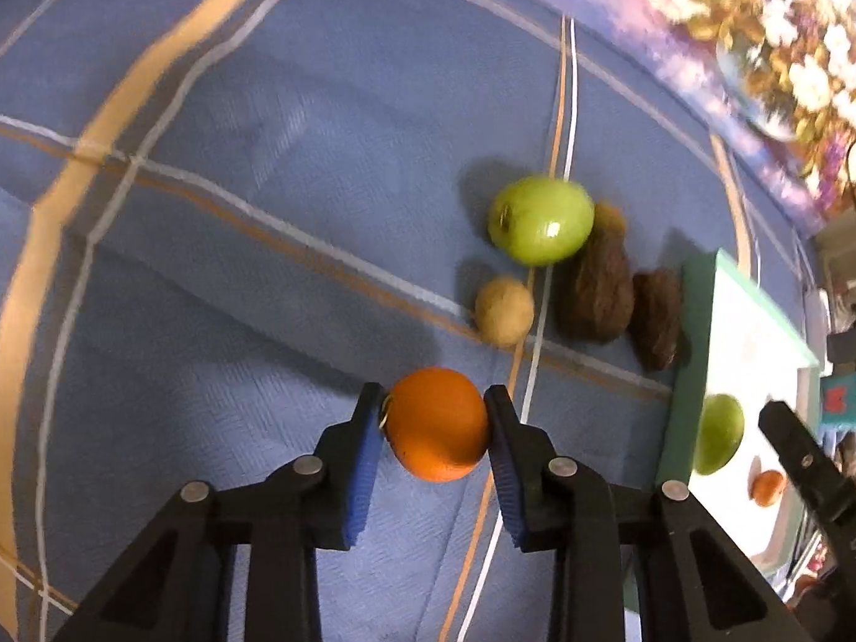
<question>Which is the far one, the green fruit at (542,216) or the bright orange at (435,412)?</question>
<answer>The green fruit</answer>
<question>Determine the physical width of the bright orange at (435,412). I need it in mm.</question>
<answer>Approx. 29 millimeters</answer>
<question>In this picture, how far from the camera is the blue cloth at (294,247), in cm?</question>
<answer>Approx. 14.3 centimeters</answer>
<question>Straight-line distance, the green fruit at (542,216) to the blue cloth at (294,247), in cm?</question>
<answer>Approx. 10.0 centimeters</answer>
